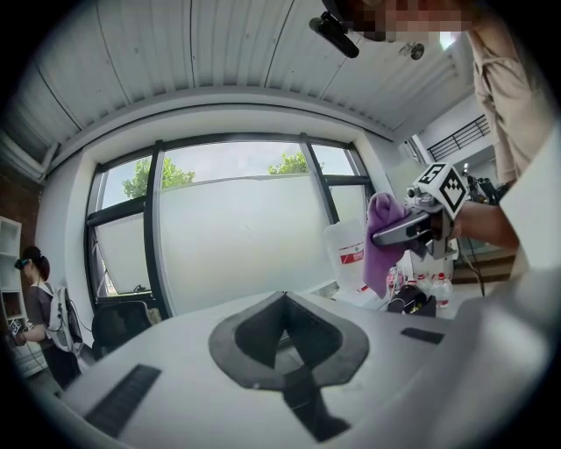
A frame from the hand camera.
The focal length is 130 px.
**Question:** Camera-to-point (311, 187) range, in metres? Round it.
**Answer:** Roughly 1.5 m.

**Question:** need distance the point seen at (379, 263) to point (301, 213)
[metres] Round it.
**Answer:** approx 1.2 m

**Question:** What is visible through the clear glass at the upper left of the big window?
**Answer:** Green tree foliage

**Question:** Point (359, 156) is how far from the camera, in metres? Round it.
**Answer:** About 1.8 m from the camera.

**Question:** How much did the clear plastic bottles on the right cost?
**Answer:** Can't tell from the photo

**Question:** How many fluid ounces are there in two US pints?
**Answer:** Two US pints equal 32 US fluid ounces.

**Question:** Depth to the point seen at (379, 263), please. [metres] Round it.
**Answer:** That's 0.2 m.

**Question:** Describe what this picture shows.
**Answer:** A fisheye view of a bright room with large windows, where a person on the right uses a gripper with a black-and-white marker to hold a purple cloth, while another person stands at the far left.

